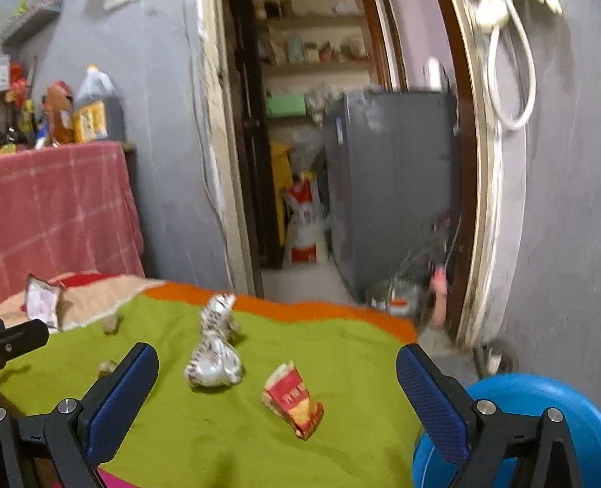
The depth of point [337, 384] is 20.5 cm.
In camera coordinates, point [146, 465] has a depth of 12.2 cm.
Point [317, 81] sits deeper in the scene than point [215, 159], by 107.8 cm.
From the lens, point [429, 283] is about 98.5 cm away.
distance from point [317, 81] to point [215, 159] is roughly 144.1 cm
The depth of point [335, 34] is 160.1 cm.
